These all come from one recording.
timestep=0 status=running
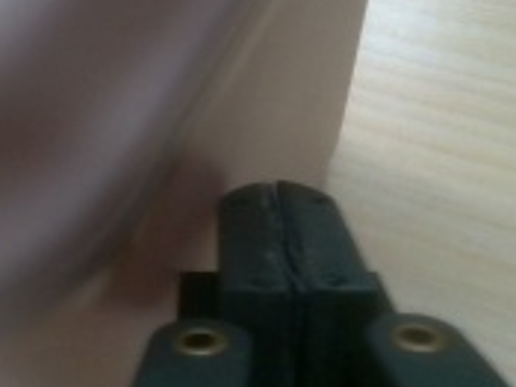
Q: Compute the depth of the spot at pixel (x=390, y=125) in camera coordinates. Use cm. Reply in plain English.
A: I'd say 23.2 cm.
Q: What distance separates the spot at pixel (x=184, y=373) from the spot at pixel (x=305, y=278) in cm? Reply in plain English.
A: About 2.2 cm.
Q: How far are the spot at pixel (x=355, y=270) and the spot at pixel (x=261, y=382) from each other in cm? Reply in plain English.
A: About 1.8 cm apart.
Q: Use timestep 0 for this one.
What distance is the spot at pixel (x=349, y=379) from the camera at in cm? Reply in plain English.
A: Estimated at 7.7 cm.
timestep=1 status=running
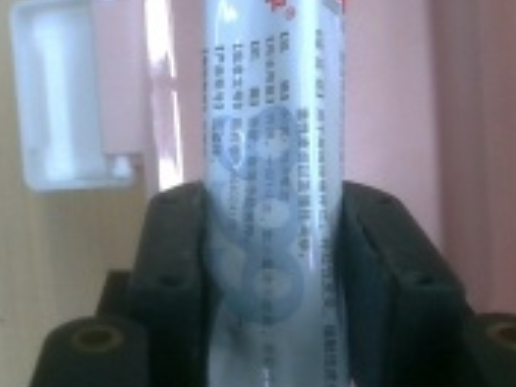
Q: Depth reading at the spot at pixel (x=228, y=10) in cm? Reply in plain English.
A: Roughly 9.2 cm from the viewpoint.
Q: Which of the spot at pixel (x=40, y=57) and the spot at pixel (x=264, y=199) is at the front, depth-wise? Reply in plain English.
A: Closer: the spot at pixel (x=264, y=199)
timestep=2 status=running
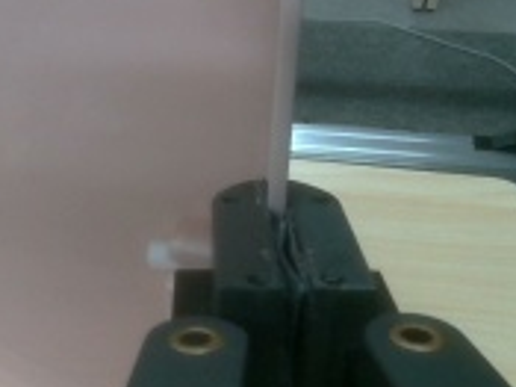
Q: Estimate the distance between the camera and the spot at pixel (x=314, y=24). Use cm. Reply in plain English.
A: 148.9 cm or so.
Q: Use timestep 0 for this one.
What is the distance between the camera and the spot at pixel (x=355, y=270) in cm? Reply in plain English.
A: Approximately 8.2 cm.
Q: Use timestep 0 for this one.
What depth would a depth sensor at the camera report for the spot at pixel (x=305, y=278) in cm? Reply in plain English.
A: It's 8.1 cm away.
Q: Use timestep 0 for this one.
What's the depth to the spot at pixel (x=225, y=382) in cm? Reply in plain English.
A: Around 6.4 cm.
